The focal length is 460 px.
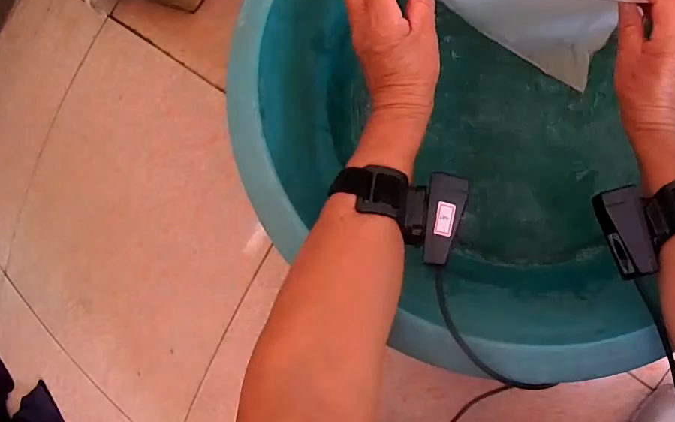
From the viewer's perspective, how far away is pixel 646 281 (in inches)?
11.16

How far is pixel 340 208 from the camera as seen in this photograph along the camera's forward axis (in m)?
0.313

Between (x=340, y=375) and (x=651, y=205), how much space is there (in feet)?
0.831

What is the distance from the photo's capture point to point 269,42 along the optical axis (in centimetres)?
39.5

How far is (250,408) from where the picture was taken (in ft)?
0.822

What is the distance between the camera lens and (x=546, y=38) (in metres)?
0.453

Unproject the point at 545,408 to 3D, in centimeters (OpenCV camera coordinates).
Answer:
(24.3, 23.7, 47.7)

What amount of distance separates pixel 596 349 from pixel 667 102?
207mm

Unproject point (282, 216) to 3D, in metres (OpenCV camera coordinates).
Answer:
(-0.044, 0.004, 0.372)

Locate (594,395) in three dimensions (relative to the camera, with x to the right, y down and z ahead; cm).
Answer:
(30.4, 22.3, 46.1)

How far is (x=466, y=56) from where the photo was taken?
0.493 meters

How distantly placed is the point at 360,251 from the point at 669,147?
0.243 metres

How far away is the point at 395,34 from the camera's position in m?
0.325

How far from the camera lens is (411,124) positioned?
1.106 feet

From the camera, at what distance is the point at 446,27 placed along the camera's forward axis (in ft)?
1.629
